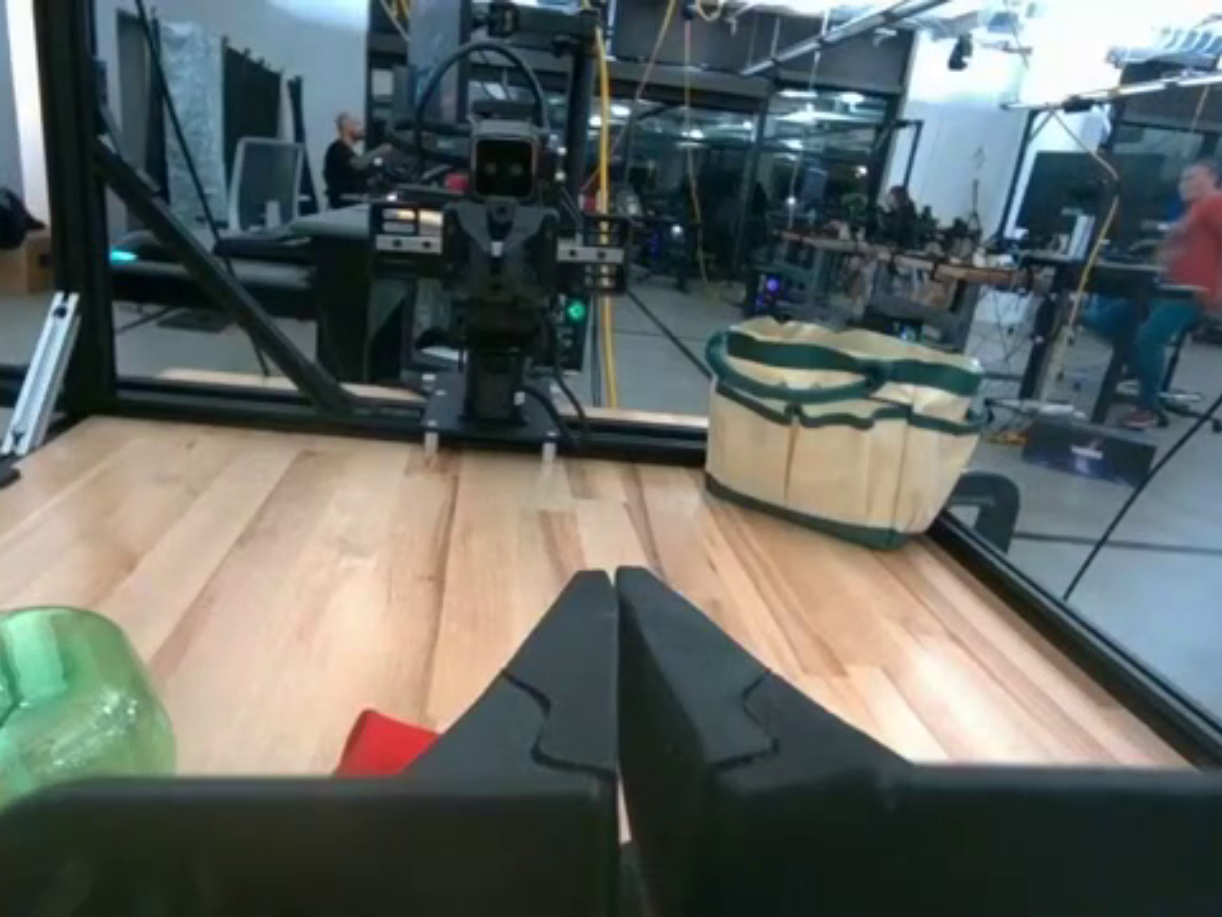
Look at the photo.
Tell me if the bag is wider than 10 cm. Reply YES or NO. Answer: YES.
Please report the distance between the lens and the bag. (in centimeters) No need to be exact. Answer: 61 cm.
